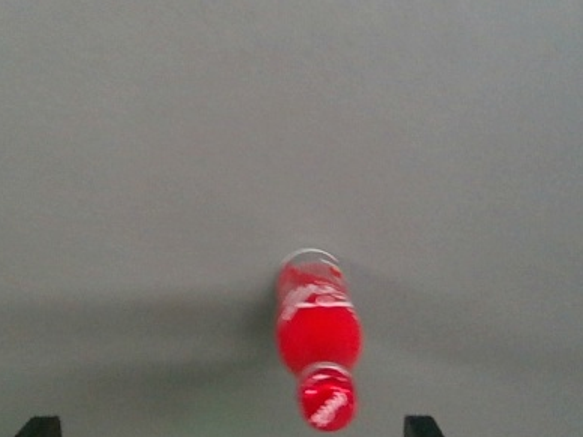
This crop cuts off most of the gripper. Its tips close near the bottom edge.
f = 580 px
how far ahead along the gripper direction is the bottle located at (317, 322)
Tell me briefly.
Around 168mm to go.
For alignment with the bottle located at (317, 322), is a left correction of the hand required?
No
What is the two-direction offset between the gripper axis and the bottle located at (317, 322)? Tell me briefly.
Move the gripper 40mm to the right and 20mm down.
